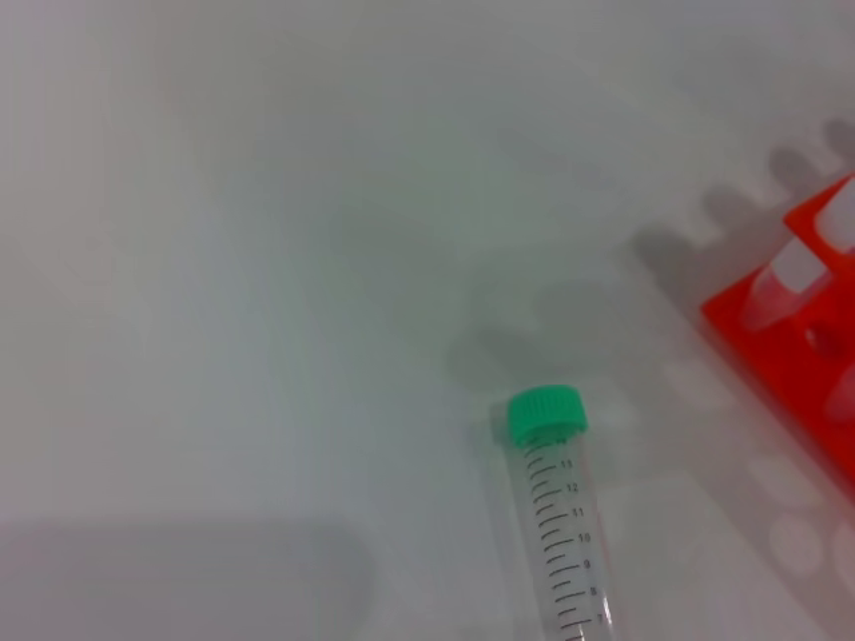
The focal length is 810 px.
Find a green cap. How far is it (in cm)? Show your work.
Position in the image: (544, 414)
Opposite edges: (507, 422), (582, 407)
Size in pixels = √((582 - 507)² + (422 - 407)²) = 76 px
Actual size ≈ 2.0 cm
Depth = focal length × actual size / size in pixels = 810 × 2.0 / 76 = 21.3 cm
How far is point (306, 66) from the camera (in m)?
0.28
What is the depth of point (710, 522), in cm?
22.2
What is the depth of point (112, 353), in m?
0.21
